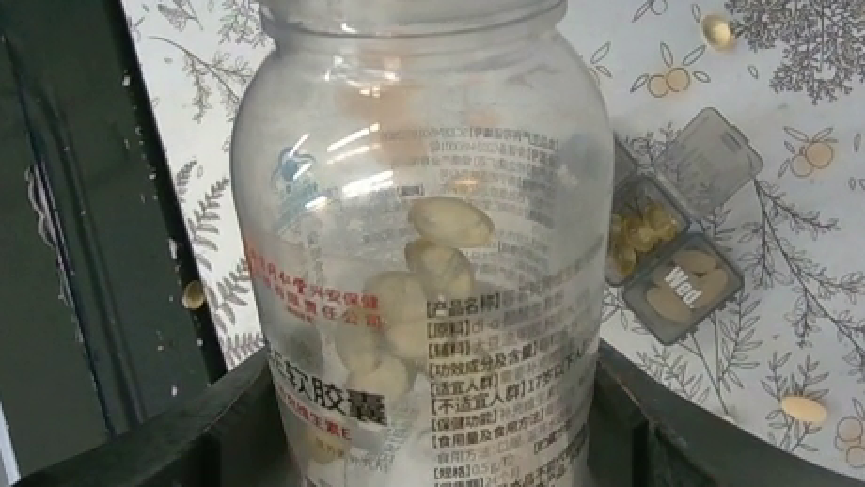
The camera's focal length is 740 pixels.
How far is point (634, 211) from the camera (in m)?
0.29
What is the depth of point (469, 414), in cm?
9.3
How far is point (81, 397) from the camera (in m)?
0.36
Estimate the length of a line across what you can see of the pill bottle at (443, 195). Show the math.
Real size ≈ 4.8 cm
Opposite edges: (236, 197), (610, 195)
Size in pixels = √((610 − 236)² + (197 − 195)²) = 374 px
